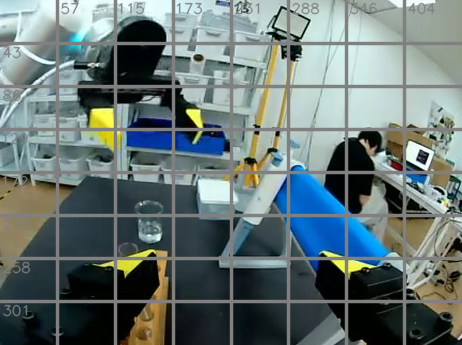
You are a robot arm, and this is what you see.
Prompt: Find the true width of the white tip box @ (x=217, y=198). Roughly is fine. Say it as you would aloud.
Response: One hundred thirteen millimetres.

